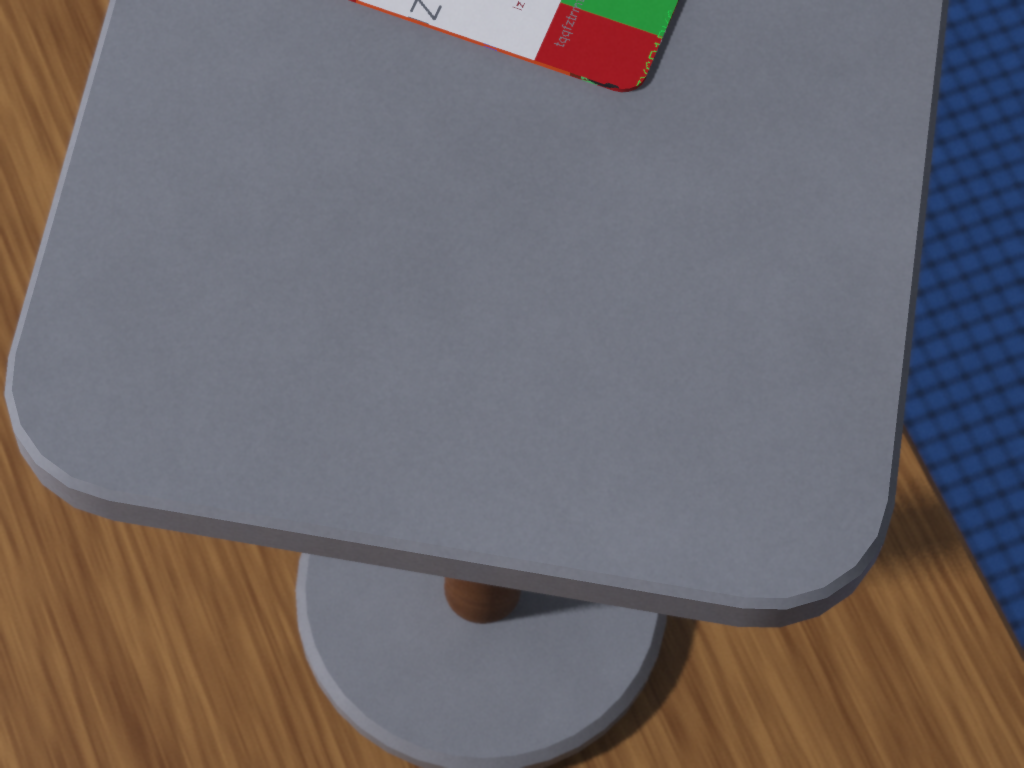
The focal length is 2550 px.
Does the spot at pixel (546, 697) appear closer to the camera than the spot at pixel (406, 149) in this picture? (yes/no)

no

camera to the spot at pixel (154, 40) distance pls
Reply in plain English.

From the viewpoint of this photo, the spot at pixel (154, 40) is 32.5cm away.

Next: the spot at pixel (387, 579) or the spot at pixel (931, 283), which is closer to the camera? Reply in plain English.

Between the spot at pixel (931, 283) and the spot at pixel (387, 579), the nearer to the camera turns out to be the spot at pixel (387, 579).

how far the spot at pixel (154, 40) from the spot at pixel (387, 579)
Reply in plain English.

A string stretched from the spot at pixel (154, 40) to the spot at pixel (387, 579) would measure 20.6cm.

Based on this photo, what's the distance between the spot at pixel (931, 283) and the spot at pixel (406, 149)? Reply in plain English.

The segment joining the spot at pixel (931, 283) and the spot at pixel (406, 149) has a length of 112.2cm.

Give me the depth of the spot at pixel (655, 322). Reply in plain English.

The z-distance from the camera to the spot at pixel (655, 322) is 31.0cm.

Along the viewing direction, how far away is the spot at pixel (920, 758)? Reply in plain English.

The spot at pixel (920, 758) is at a depth of 50.9cm.

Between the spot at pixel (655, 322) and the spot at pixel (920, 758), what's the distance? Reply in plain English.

Taking depth into account, the spot at pixel (655, 322) and the spot at pixel (920, 758) are 22.4cm apart.

